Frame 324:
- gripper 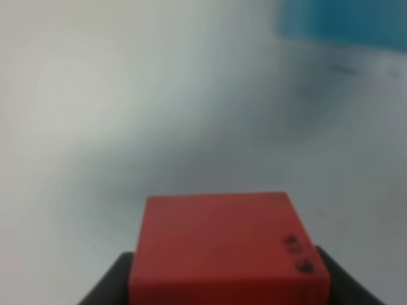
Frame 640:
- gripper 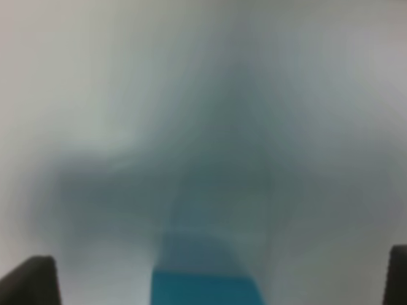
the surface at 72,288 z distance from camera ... 0.164 metres.
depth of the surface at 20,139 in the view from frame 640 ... 0.155 metres.
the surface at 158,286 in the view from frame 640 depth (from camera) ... 0.163 metres.
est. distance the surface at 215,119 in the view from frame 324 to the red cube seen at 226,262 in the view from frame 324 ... 0.076 metres.
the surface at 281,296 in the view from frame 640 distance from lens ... 0.172 metres.
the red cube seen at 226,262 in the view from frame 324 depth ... 0.103 metres.
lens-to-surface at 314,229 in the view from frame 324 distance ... 0.181 metres.
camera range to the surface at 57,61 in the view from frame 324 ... 0.161 metres.
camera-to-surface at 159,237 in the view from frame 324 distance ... 0.113 metres.
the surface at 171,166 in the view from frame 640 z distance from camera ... 0.161 metres.
